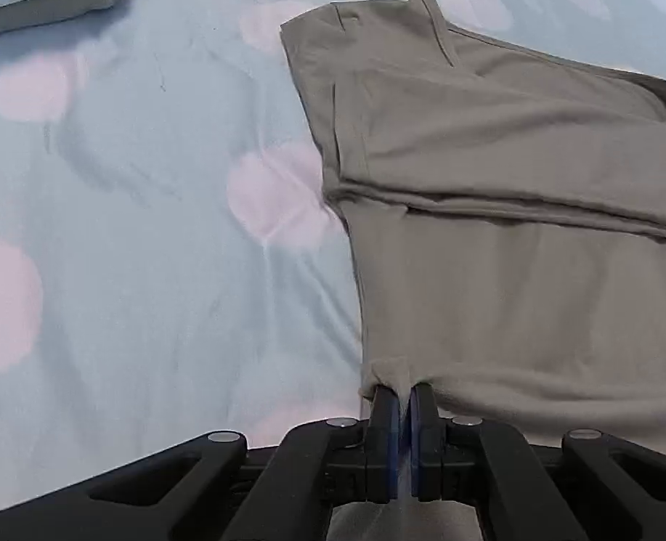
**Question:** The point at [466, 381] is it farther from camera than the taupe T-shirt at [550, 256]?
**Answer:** no

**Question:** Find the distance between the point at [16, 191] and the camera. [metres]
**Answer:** 0.266 metres.

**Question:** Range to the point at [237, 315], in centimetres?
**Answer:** Depth: 25.9 centimetres.

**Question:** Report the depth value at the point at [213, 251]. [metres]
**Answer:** Close to 0.274 metres.

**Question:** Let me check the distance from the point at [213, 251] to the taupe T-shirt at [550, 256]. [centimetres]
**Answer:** Best guess: 19.3 centimetres.

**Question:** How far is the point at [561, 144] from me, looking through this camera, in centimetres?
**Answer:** 35.6 centimetres, roughly.

